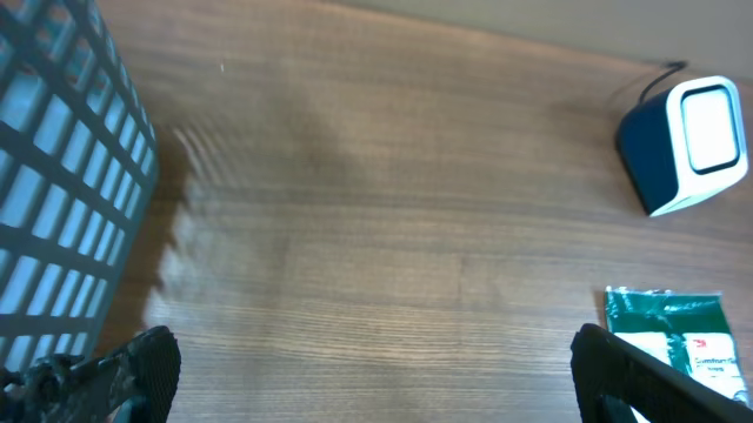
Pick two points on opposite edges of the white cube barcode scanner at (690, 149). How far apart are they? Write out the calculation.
True span ≈ 11.6 cm
Opposite edges: (665, 92), (712, 196)
Apparent span = √((712 - 665)² + (196 - 92)²) = 114 px
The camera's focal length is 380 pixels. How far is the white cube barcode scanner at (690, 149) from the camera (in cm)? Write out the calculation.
Distance from the camera = focal length · true span / apparent span = 380 · 11.6 / 114 = 38.7 cm
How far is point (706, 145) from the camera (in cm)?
36.8
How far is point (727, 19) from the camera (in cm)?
43.1
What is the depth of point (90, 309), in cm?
27.2
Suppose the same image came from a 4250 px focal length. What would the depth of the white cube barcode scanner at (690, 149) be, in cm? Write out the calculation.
Distance from the camera = focal length · true span / apparent span = 4250 · 11.6 / 114 = 432.5 cm
